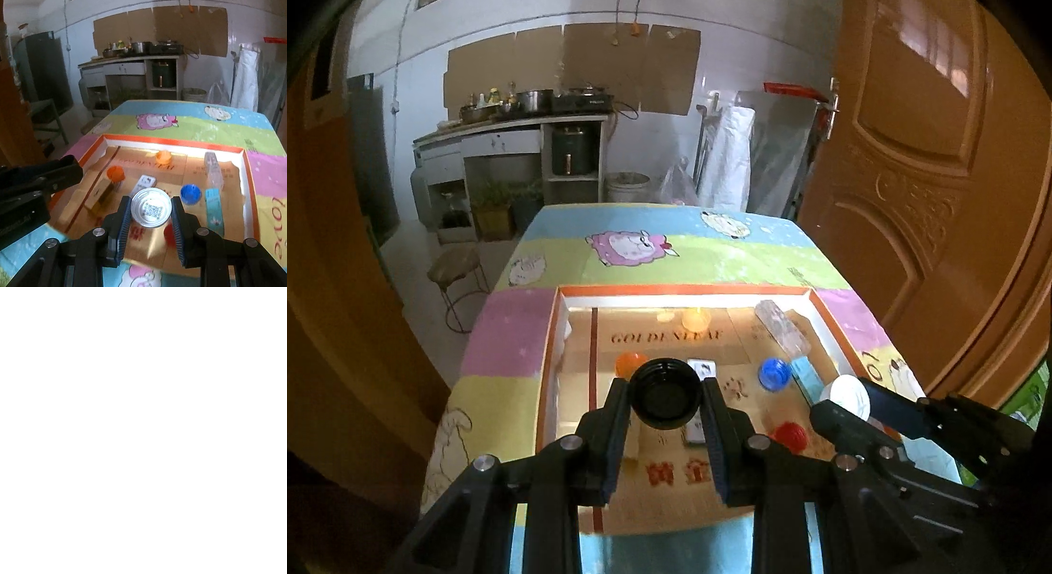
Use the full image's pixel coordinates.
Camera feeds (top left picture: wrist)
<question>Next, the distance between the white bottle cap at (151, 207) and the teal box at (213, 207).
A. 87 mm
B. 129 mm</question>
<answer>B</answer>
<question>What's the depth of the tray at (247, 173) in this frame?
A. 388 mm
B. 132 mm
C. 227 mm
D. 664 mm</question>
<answer>C</answer>
<question>Quick one: depth of the gold box at (102, 195)?
A. 235 mm
B. 132 mm
C. 418 mm</question>
<answer>A</answer>
